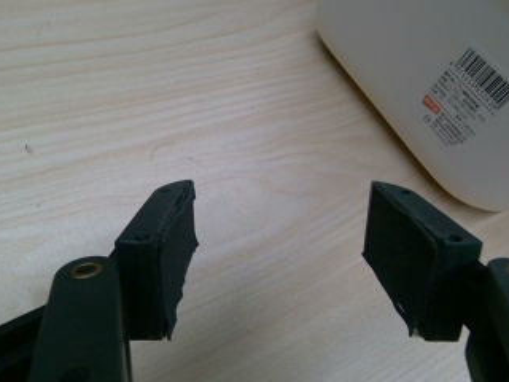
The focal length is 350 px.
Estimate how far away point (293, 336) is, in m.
0.13
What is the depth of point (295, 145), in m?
0.17
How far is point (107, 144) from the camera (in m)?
0.16
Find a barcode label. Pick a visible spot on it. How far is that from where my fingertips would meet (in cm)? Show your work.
Where the fingertips would meet: at (282, 214), depth ≈ 11.4 cm
Barcode label: at (471, 66), depth ≈ 12.9 cm
Forward = object depth - fingertip depth = 12.9 - 11.4 = 1.5 cm
Right of the fingertips ≈ 7.3 cm
Down from the fingertips ≈ -5.5 cm
Distance = sqrt(forward^2 + right^2 + down^2) = sqrt(1.5^2 + 7.3^2 + (-5.5)^2) = 9.3 cm
